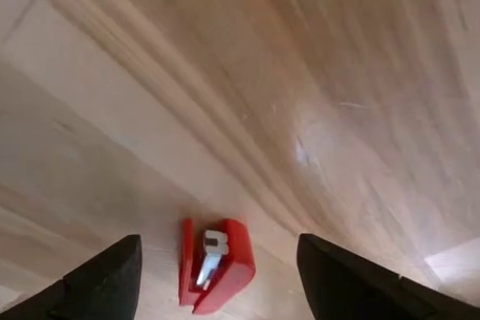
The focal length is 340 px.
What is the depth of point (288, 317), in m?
0.20
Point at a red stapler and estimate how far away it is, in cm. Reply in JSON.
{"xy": [218, 269], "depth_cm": 11.5}
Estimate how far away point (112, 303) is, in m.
0.08
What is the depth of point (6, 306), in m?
0.16
